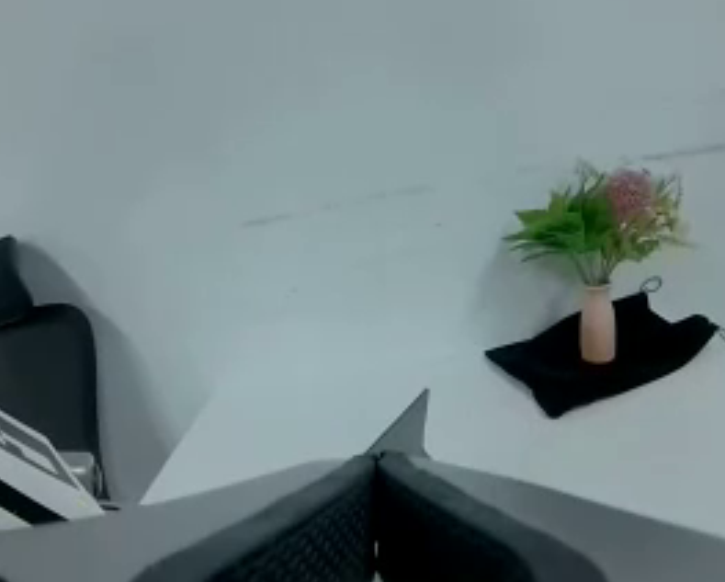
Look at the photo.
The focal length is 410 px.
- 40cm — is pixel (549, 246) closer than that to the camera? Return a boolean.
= false
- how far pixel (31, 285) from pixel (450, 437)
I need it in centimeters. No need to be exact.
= 82
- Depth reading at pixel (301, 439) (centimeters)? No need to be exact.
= 59
